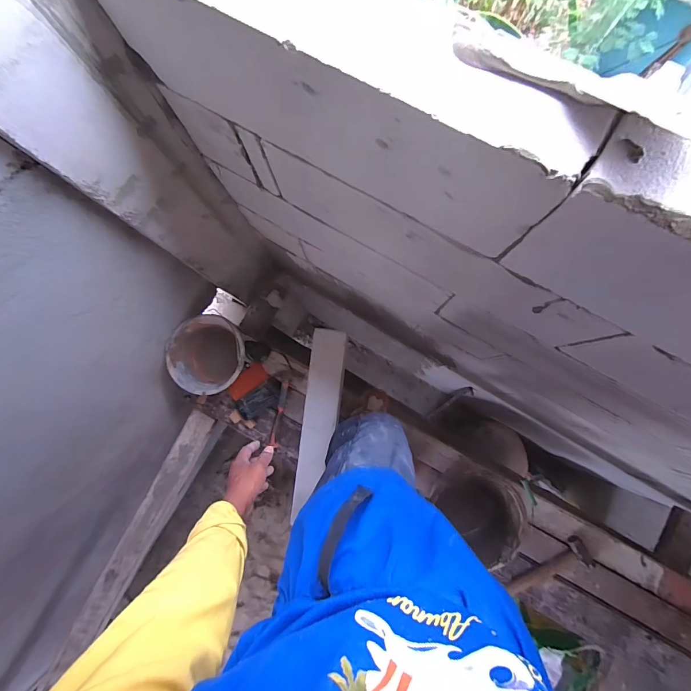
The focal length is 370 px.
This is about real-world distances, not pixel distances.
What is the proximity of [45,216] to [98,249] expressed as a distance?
15.8 centimetres

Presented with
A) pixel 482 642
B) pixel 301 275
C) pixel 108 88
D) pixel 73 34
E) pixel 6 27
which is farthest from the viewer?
pixel 301 275

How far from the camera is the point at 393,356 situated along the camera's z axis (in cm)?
248.9

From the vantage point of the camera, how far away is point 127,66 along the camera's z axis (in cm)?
53.6

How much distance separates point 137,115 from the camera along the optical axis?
59.7 centimetres

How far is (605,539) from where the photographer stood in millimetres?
1264

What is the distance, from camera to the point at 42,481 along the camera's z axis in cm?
97.7

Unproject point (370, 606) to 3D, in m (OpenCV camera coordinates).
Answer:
(0.021, 0.228, 0.328)

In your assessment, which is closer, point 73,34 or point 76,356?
point 73,34

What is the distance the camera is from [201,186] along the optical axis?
33.22 inches

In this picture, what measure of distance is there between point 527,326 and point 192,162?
2.492 feet

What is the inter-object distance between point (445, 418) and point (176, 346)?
6.153 feet

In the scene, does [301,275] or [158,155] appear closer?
[158,155]

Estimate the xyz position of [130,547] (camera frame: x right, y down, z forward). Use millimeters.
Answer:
(-818, 759, 1376)

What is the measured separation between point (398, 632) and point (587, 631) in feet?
4.57

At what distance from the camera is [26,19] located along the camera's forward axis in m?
0.41

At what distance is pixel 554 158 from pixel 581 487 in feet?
7.92

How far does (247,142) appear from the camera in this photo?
0.60m

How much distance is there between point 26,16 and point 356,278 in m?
0.77

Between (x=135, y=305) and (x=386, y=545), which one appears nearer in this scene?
(x=386, y=545)

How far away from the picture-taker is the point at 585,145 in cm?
33.0

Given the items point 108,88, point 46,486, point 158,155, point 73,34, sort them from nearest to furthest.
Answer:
point 73,34 < point 108,88 < point 158,155 < point 46,486

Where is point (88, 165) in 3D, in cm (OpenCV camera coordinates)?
(-40.4, -28.3, 56.4)
